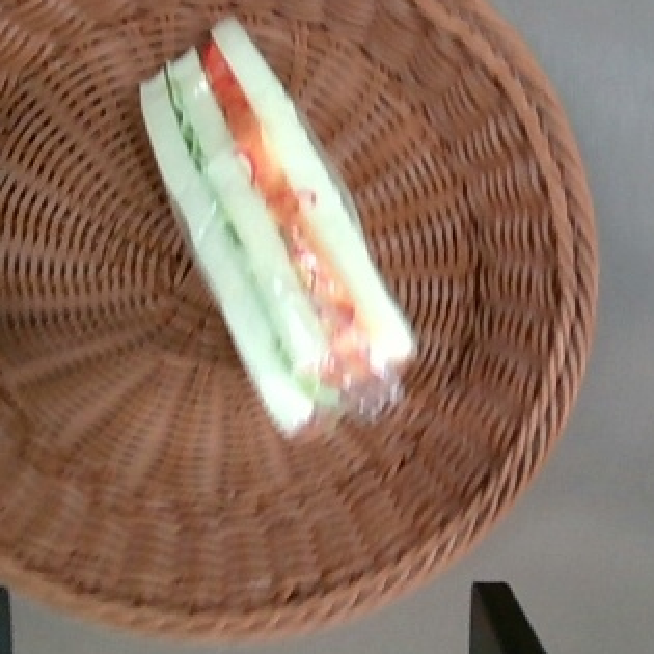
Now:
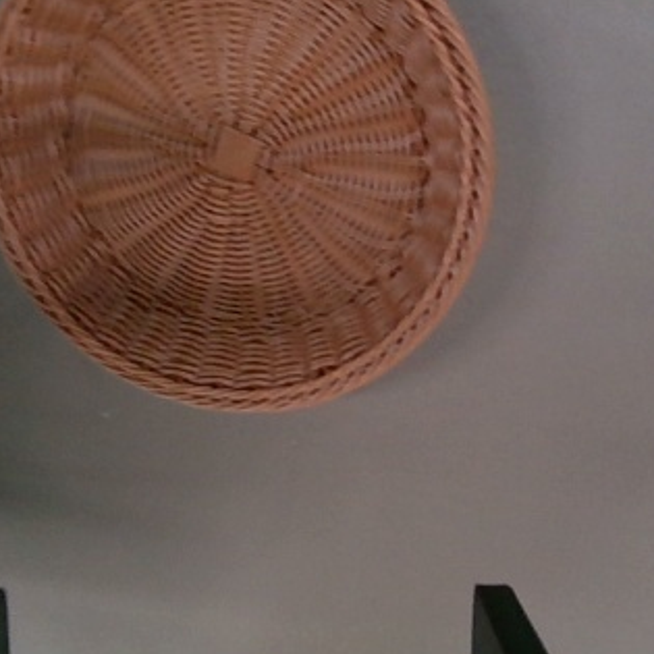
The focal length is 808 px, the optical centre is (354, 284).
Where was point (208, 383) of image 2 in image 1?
[127, 593]
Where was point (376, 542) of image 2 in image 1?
out of view
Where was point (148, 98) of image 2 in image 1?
[98, 177]
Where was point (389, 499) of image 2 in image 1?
out of view
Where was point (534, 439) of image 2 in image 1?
out of view
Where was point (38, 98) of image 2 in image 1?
out of view
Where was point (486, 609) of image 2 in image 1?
on the gripper
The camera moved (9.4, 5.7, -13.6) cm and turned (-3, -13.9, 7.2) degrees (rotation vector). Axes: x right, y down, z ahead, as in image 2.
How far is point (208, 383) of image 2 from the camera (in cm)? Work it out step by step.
Match in image 1: (127, 593)
Lens distortion: small
With the camera's turn undone = (127, 593) rotated by (3, 13.9, -7.2) degrees = (366, 549)
Parallax in y = 549 − 383 = 166 px
Pixels from centre = 549 − 284 = 265 px
Depth = (focal length × move down − pixels from centre × move ahead) ÷ parallax = (808 × 5.7 − 265 × (-13.6)) ÷ 166 = (4605.6 − (-3604)) ÷ 166 = 8209.6 ÷ 166 = 49.5 cm
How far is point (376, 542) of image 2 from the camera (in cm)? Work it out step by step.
Match in image 1: out of view, so can't triangulate
Depth by eye ≈ 56.1 cm
